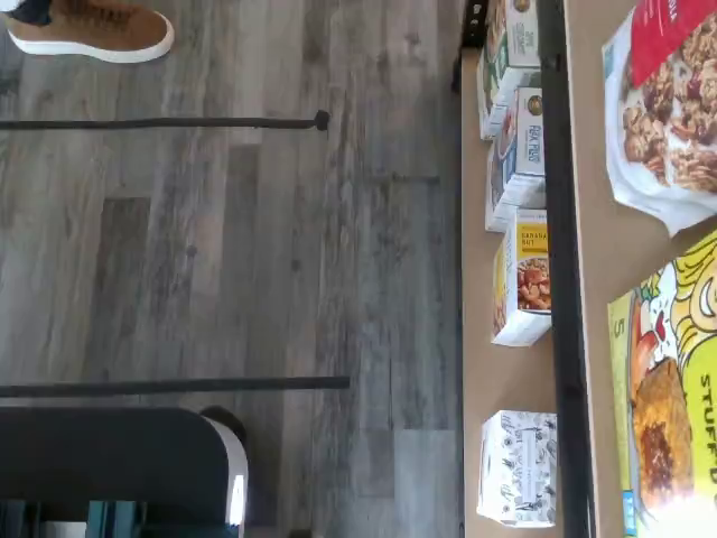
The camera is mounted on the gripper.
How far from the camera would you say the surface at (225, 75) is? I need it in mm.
1254 millimeters.
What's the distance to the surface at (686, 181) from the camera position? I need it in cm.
31.2 centimeters.
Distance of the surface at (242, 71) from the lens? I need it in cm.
125.6 centimeters.
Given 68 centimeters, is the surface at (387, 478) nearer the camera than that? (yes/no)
No.
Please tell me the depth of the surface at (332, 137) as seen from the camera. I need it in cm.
120.3 centimeters.
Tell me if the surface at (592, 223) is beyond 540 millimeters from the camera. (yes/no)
No.
